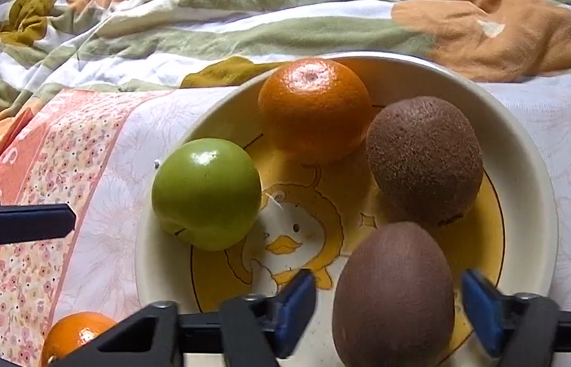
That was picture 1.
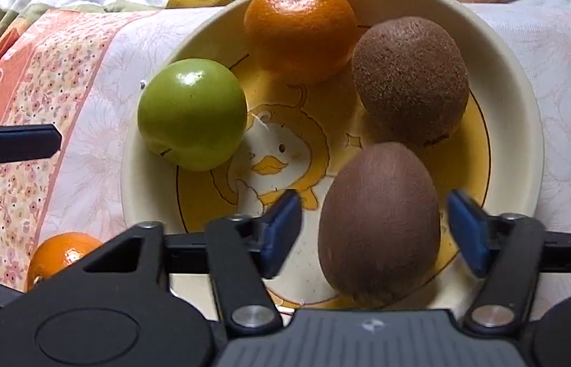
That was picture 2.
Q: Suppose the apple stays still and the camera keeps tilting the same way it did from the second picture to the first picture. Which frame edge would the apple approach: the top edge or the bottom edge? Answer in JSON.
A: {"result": "the bottom edge"}
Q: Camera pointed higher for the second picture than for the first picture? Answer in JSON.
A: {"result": "no"}
